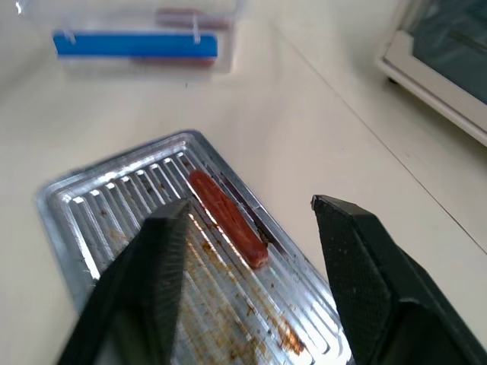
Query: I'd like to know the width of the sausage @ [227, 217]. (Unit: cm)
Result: 1.9 centimeters
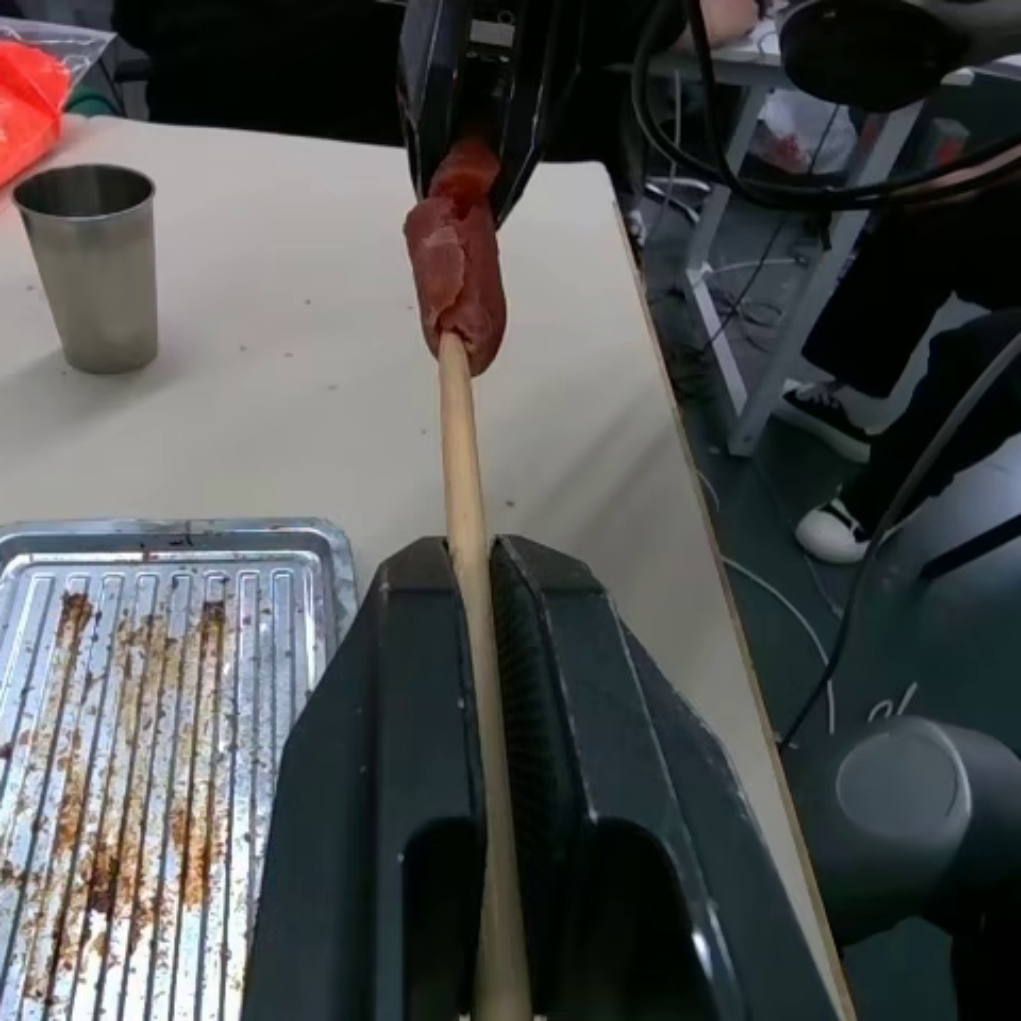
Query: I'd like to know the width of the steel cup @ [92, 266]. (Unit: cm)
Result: 5.1 centimeters
